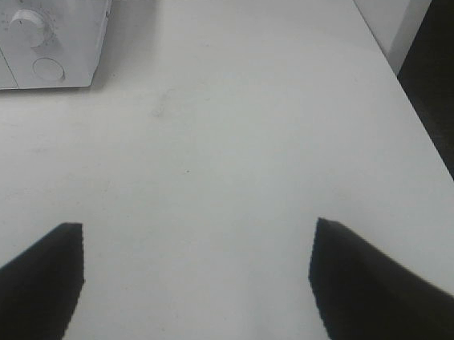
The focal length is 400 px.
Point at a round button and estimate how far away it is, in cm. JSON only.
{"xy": [48, 69], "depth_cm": 49.6}
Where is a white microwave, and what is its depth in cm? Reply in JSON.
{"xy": [22, 29], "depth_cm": 43.4}
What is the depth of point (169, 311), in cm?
34.6
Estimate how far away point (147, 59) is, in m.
0.579
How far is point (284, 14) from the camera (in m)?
0.647
